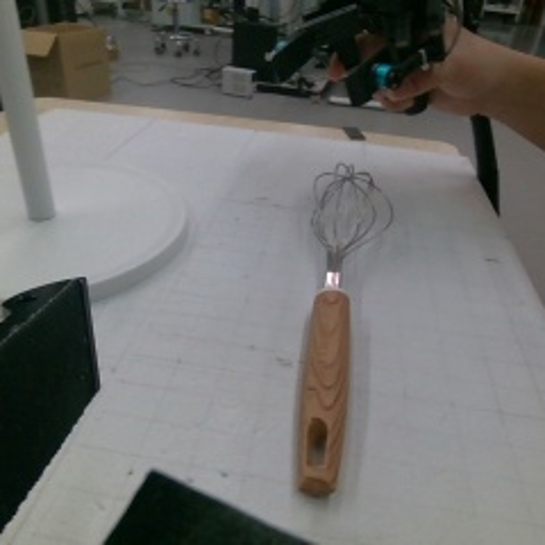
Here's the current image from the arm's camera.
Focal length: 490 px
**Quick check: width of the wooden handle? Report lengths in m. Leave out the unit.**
0.021

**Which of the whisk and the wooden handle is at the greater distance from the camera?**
whisk

